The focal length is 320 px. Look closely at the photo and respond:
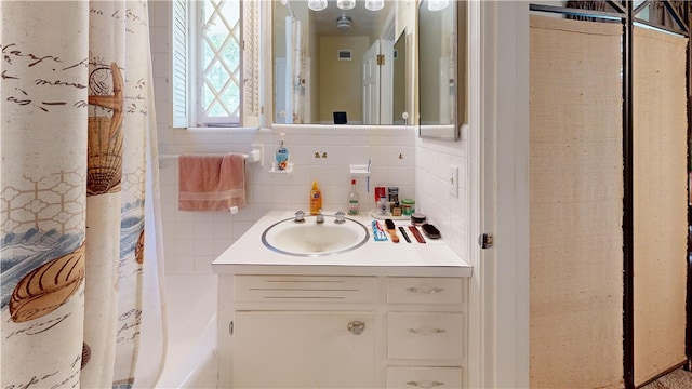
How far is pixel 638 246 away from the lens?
1.36 meters

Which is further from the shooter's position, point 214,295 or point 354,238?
point 214,295

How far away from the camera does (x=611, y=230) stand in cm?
127

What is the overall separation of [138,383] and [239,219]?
3.81 ft

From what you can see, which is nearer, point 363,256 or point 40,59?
point 40,59

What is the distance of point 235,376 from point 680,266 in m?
1.93

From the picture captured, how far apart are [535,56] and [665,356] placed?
1481mm

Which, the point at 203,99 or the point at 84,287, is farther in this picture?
the point at 203,99

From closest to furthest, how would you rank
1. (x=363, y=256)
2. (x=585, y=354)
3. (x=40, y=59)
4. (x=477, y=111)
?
(x=40, y=59) → (x=477, y=111) → (x=363, y=256) → (x=585, y=354)

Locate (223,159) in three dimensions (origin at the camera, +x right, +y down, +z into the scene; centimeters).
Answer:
(-60, -17, 158)

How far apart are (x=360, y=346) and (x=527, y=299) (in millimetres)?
502

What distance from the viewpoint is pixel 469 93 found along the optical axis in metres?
0.93

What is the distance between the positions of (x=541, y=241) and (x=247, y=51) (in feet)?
4.90

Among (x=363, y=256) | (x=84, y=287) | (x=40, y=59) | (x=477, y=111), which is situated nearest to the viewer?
(x=40, y=59)

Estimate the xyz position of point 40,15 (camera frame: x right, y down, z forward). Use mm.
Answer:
(-329, -193, 348)

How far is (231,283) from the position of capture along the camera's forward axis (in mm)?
996

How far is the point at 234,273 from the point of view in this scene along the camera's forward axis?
98 centimetres

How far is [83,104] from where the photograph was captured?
0.38 metres

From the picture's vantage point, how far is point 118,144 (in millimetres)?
455

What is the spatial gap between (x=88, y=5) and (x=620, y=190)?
5.44 feet

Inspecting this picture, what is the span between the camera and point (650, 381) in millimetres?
1427

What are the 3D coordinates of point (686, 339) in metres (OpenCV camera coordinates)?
(1.58, 0.67, 1.50)

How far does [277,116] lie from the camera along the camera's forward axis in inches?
66.5
